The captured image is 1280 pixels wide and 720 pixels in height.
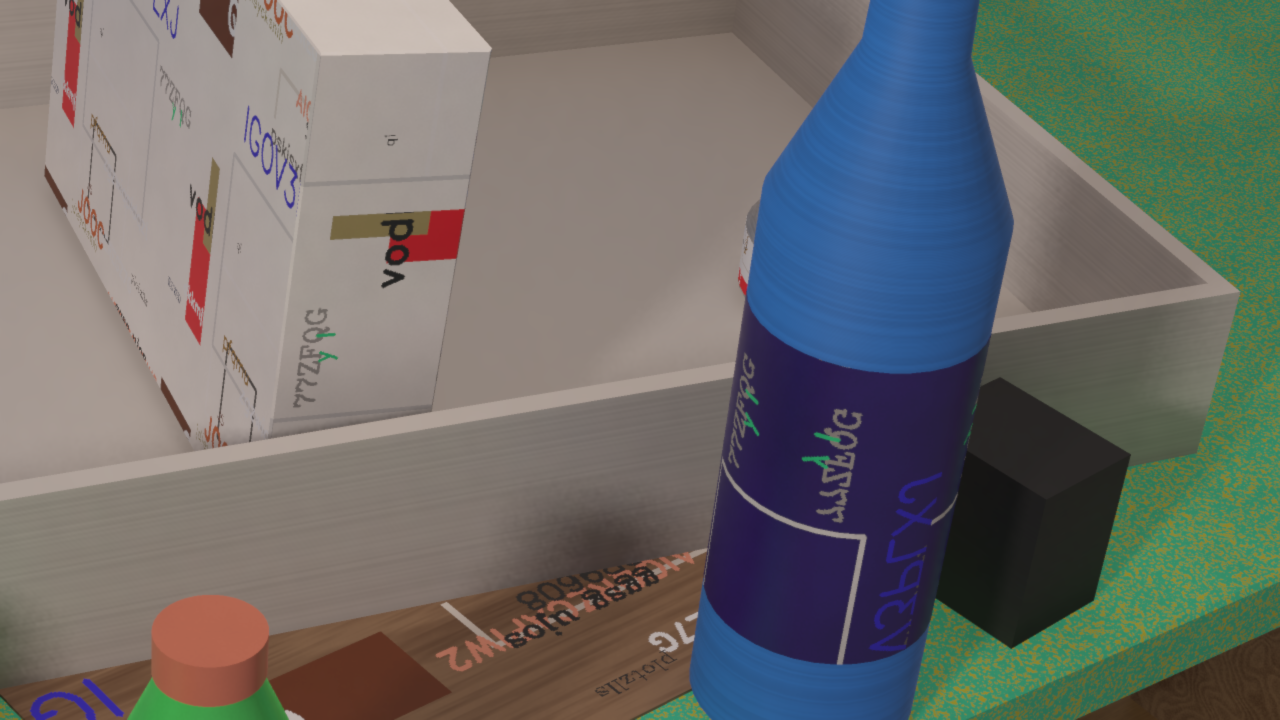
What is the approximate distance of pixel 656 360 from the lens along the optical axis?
3.353ft

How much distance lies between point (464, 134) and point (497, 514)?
0.134 metres

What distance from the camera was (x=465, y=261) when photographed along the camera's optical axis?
1.072 metres

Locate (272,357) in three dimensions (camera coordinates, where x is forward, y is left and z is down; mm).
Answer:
(841, 122, -1)

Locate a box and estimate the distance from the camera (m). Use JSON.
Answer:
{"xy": [271, 197], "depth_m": 0.830}

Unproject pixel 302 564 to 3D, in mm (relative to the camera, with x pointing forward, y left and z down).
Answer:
(842, 112, 68)

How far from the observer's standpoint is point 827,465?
0.768 meters

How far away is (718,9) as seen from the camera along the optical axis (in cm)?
128.6

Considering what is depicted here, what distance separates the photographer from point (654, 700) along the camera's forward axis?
84.5 centimetres

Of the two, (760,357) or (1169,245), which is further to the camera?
(1169,245)

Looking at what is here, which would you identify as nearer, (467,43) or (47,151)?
(467,43)

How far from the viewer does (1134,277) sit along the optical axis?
1018mm

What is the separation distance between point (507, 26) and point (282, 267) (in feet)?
1.425

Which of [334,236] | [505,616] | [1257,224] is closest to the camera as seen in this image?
[334,236]

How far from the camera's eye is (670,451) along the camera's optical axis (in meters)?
0.887

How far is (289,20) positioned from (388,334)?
0.370 ft

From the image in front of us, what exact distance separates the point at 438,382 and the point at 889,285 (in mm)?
300

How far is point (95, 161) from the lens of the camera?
3.324 ft
